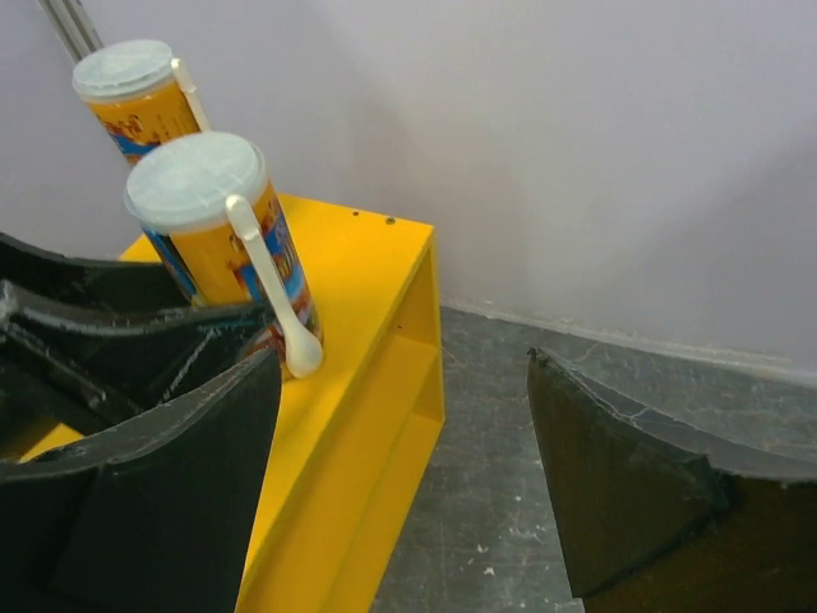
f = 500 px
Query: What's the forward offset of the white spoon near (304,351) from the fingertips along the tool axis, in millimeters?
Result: 79 mm
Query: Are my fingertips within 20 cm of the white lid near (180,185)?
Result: Yes
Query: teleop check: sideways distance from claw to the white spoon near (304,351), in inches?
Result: 2.3 in to the left
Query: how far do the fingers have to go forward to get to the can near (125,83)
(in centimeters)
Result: 21.2 cm
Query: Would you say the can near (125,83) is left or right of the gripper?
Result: Left
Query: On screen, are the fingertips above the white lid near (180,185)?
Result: No
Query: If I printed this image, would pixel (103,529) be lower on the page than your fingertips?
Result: Yes
